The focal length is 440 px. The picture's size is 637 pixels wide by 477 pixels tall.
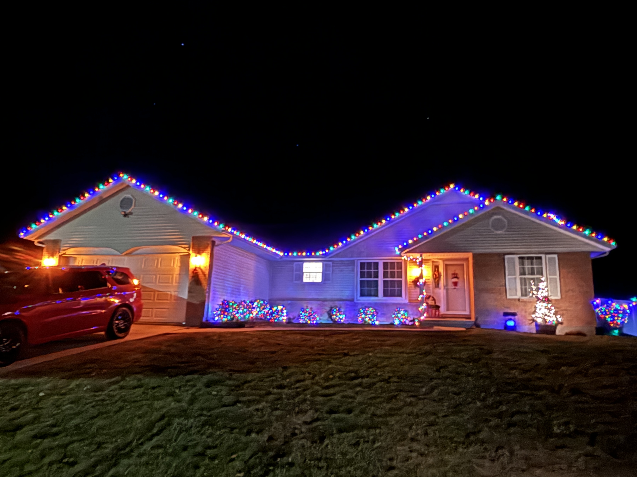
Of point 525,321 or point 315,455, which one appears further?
point 525,321

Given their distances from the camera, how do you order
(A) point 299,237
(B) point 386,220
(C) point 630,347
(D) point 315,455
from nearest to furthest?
(D) point 315,455, (C) point 630,347, (B) point 386,220, (A) point 299,237

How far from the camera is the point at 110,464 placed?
15.8 feet

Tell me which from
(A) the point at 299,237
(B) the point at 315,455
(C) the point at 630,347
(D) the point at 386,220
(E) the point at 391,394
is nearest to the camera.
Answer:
(B) the point at 315,455

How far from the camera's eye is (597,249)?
13407 millimetres

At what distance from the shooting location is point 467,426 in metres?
5.24

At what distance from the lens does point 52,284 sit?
9.42m

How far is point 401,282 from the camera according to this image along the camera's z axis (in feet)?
56.4

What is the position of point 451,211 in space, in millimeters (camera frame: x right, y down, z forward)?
(5409, -1102, 17660)

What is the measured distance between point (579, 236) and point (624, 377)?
7.94 metres

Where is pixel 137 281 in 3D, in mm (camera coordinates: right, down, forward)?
(-4793, 1148, 11749)

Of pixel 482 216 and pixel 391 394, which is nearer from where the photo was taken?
pixel 391 394

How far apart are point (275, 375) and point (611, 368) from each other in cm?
557

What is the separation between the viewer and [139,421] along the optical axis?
5.66 meters

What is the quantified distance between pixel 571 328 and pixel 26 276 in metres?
14.6

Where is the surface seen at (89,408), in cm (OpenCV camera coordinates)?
(-311, 232, 606)

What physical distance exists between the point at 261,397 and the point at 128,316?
6.03 metres

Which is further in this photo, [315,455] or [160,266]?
[160,266]

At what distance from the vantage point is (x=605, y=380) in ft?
21.6

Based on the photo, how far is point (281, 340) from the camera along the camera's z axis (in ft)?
33.7

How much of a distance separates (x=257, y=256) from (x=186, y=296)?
4.33 meters

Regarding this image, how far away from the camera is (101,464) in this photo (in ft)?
15.7

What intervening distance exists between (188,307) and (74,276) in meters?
4.14
